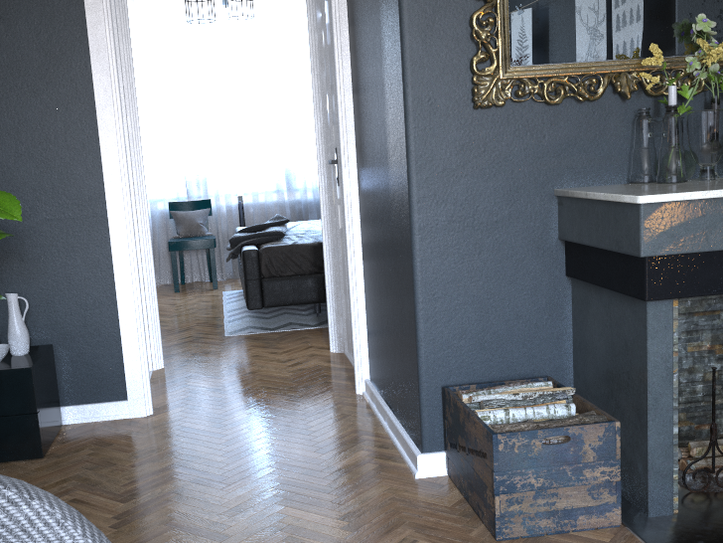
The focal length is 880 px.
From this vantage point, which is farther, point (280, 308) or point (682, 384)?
point (280, 308)

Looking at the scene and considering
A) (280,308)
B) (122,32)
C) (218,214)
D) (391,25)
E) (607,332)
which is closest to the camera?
(607,332)

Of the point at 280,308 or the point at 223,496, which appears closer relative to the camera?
the point at 223,496

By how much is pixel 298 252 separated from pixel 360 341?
6.22 feet

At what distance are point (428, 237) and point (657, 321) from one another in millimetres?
804

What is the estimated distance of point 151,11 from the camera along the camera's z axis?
8.18 metres

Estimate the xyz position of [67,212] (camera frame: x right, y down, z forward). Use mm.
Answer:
(-1320, -265, 3903)

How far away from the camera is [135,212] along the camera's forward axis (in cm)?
477

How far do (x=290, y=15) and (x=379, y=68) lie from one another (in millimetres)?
5375

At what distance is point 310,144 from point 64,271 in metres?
4.80

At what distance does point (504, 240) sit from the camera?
3.06 meters

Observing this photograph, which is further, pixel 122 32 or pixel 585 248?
pixel 122 32

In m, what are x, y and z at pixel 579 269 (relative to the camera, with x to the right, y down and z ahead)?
(0.73, -0.01, 2.99)

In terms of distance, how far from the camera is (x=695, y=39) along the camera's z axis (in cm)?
304

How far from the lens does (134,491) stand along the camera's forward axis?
10.2 ft

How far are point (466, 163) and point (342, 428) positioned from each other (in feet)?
4.30

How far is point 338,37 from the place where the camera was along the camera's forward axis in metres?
3.98

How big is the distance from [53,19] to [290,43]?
15.6 feet

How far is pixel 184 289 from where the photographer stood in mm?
8068

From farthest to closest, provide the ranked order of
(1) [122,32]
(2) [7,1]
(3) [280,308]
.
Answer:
(3) [280,308]
(1) [122,32]
(2) [7,1]

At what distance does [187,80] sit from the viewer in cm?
831

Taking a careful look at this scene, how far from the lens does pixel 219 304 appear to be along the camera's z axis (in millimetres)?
7097

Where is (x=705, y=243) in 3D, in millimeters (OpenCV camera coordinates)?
(964, -78, 2524)
